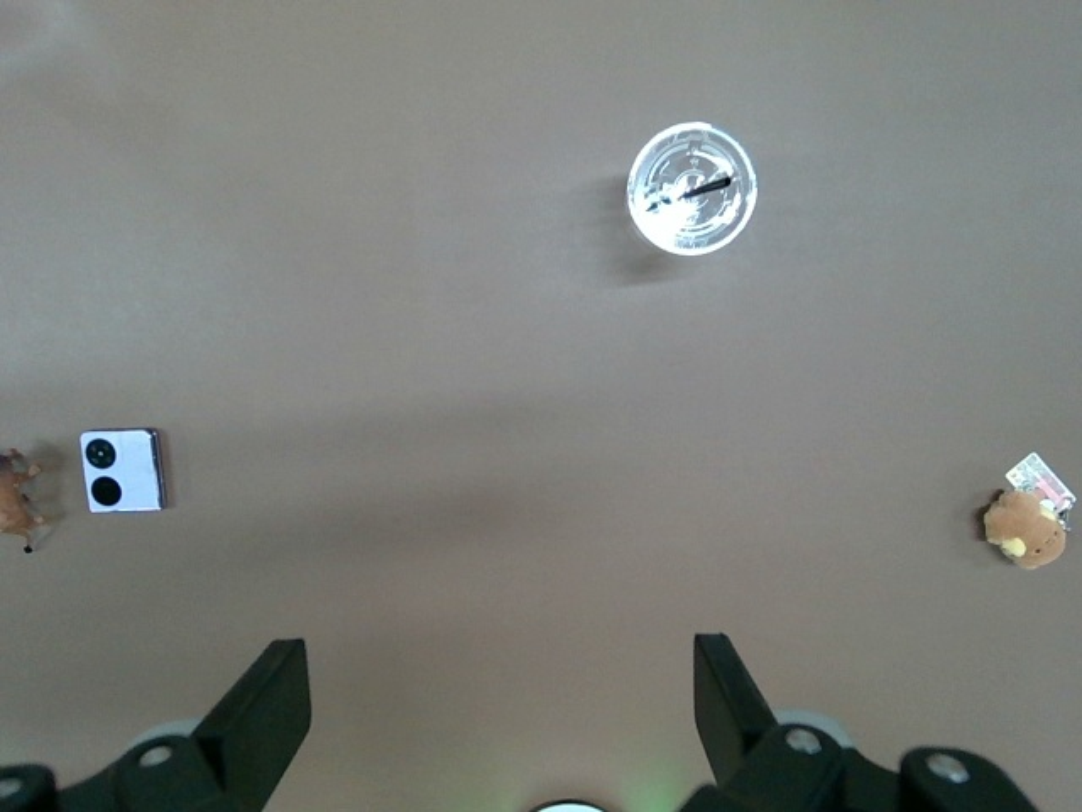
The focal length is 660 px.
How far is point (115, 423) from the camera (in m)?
0.679
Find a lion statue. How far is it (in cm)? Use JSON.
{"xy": [21, 501], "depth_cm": 67.8}
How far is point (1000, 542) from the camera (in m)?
0.656
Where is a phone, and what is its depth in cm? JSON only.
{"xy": [120, 472], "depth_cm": 66.9}
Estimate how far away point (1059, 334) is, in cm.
63.9
